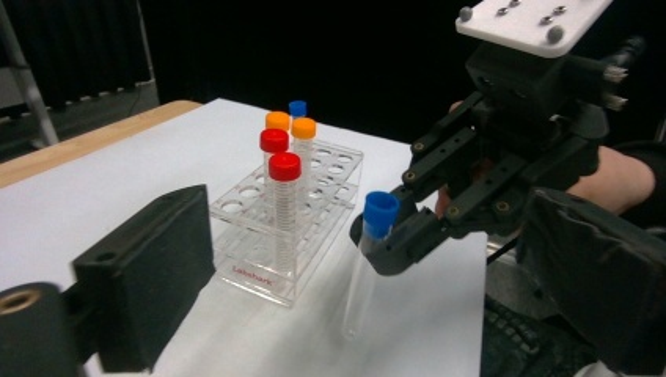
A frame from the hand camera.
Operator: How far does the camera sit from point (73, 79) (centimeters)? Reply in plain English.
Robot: 197.7cm from the camera.
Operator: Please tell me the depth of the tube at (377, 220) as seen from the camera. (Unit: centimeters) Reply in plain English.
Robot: 16.0cm, roughly.
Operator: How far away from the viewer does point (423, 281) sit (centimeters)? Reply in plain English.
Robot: Somewhere near 31.0cm.
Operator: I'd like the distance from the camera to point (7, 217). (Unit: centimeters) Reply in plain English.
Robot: Estimated at 33.2cm.
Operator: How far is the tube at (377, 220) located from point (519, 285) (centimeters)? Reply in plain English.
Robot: The distance is about 121.2cm.
